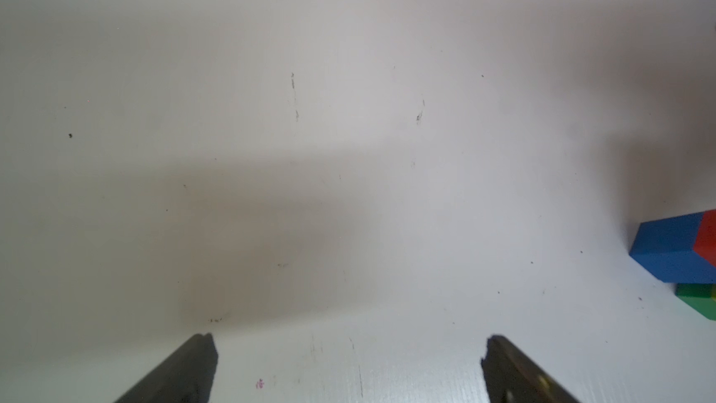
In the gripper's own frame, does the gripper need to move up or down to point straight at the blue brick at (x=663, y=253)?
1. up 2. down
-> 2. down
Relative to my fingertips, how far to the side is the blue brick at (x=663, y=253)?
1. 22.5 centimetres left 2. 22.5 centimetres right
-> 2. 22.5 centimetres right
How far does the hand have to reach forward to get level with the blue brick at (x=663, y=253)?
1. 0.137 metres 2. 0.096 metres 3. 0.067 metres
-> 2. 0.096 metres
